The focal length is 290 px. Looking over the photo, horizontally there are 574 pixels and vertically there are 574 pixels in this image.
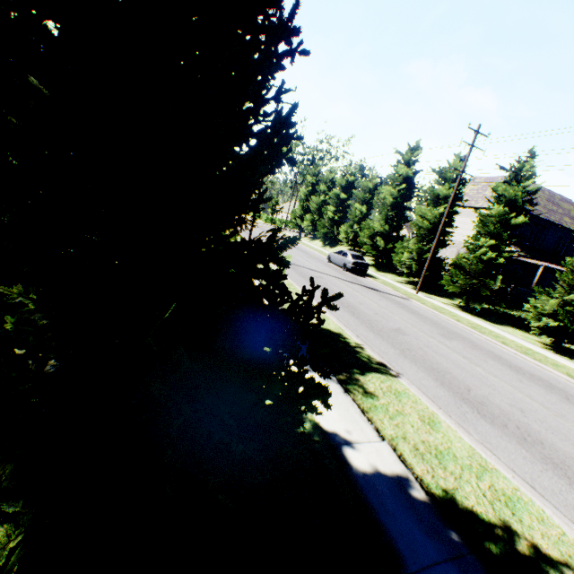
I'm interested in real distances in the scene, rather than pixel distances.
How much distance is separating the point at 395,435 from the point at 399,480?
41.5 inches

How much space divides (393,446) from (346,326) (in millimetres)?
6054

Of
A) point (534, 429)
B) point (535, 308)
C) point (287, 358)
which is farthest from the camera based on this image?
point (535, 308)

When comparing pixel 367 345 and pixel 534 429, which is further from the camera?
pixel 367 345

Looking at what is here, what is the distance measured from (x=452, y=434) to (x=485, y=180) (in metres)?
35.5

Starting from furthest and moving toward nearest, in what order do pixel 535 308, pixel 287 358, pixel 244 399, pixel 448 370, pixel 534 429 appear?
pixel 535 308 → pixel 448 370 → pixel 534 429 → pixel 244 399 → pixel 287 358

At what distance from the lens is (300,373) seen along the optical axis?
104 inches

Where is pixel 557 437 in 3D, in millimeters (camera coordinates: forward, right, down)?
(6980, 6577, 3654)

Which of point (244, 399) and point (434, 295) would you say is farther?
point (434, 295)

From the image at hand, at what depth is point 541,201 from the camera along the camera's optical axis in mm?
27891

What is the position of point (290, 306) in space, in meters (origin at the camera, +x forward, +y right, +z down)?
(3.55, 0.04, 0.24)

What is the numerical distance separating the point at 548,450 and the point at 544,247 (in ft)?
93.2

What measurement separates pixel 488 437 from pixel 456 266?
17.1 m

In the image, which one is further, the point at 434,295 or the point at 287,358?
the point at 434,295

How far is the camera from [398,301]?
17.9m

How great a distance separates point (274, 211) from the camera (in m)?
61.9

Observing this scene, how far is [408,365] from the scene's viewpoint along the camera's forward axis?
8945mm

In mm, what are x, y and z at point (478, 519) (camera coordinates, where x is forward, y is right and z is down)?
(4090, 2729, 3317)

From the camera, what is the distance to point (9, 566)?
5.63 feet

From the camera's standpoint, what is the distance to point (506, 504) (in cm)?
448

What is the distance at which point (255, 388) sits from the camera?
3012 mm

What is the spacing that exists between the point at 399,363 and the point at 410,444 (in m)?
3.88

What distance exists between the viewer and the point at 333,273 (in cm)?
2189
